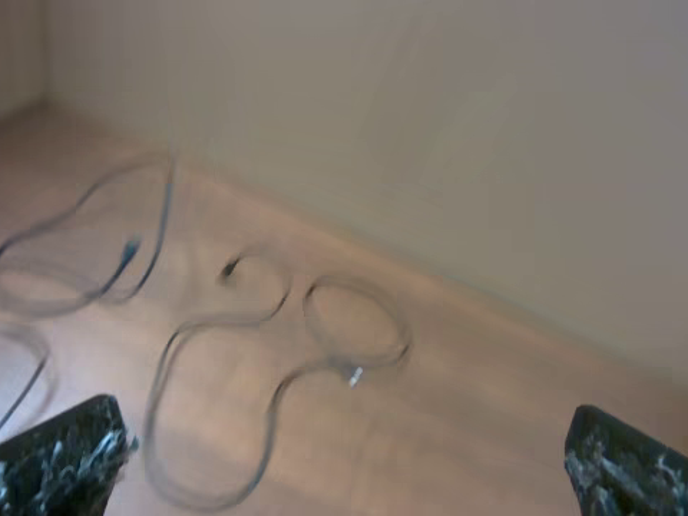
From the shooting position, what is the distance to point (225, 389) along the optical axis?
1.619ft

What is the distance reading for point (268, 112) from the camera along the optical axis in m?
0.656

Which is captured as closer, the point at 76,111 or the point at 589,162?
the point at 589,162

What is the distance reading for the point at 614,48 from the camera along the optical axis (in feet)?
1.614

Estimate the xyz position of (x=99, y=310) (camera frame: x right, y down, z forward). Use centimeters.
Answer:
(-26.5, 5.7, 50.7)

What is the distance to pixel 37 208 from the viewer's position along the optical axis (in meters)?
0.573

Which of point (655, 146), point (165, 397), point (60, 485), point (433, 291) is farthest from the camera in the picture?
point (433, 291)

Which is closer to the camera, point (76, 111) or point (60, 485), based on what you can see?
point (60, 485)

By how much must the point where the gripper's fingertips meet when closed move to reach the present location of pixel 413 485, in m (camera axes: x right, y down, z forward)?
(0.073, 0.207, 0.394)

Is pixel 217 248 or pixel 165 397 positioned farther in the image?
pixel 217 248

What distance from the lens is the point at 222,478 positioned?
432 millimetres

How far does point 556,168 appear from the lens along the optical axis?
1.941ft

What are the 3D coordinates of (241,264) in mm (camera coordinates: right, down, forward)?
(-136, 9, 623)

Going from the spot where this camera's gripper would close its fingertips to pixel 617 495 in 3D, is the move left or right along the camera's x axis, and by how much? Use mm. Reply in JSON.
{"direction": "right", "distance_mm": 47}

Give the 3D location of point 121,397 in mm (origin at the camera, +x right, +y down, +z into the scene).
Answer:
(-215, 135, 451)

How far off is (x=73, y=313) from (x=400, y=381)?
0.379 metres

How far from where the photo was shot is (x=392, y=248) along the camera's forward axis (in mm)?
742

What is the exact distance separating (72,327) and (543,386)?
602mm

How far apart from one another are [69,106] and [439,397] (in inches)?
27.67

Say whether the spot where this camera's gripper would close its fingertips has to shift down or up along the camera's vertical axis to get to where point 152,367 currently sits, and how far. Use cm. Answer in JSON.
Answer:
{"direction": "down", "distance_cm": 8.0}

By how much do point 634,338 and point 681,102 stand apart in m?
0.378

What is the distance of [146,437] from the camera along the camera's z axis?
43.4 cm

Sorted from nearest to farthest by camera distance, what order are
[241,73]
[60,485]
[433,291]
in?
[60,485] < [241,73] < [433,291]

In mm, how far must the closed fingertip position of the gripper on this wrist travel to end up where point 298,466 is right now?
409

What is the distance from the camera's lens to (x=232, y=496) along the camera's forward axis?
1.387ft

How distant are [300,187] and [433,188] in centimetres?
20.4

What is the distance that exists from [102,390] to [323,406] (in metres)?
0.224
